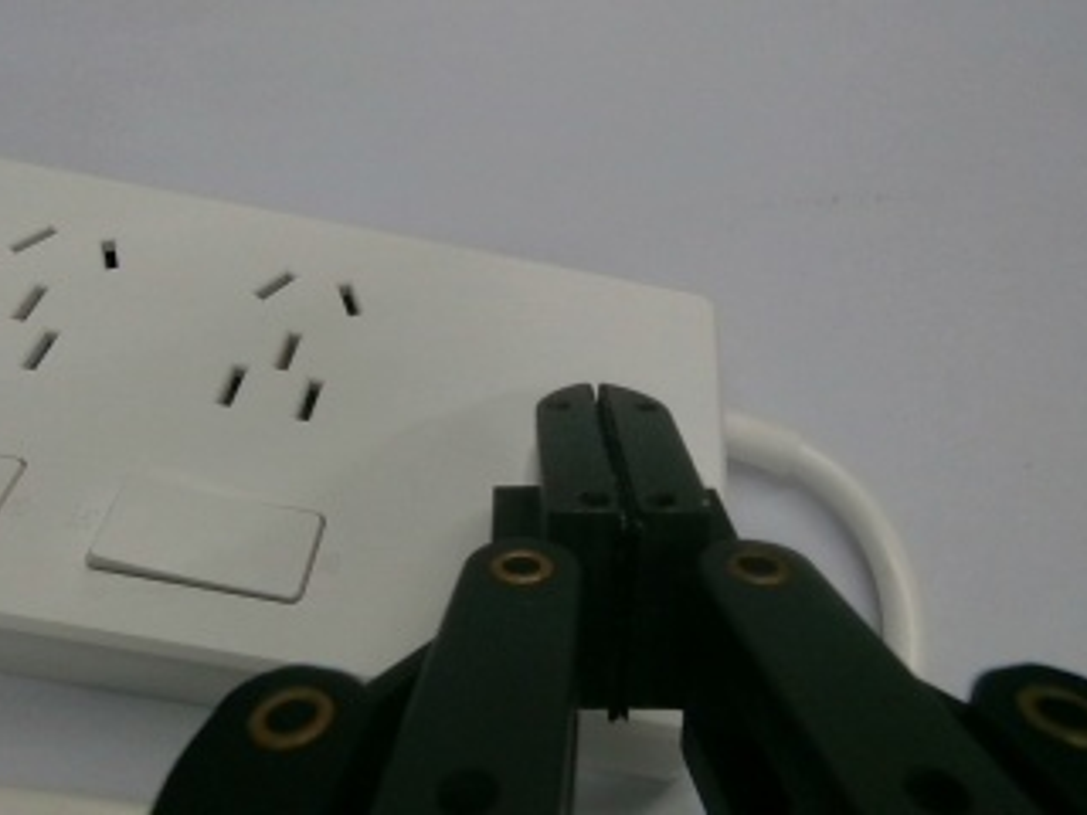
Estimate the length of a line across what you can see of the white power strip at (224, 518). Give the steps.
Real size ≈ 8.7 cm
Edges: (195, 698), (275, 216)
Size in pixels = sqrt((275 - 195)^2 + (698 - 216)^2) = 489 px
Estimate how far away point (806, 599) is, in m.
0.067
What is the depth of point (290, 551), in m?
0.104
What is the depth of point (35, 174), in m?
0.141
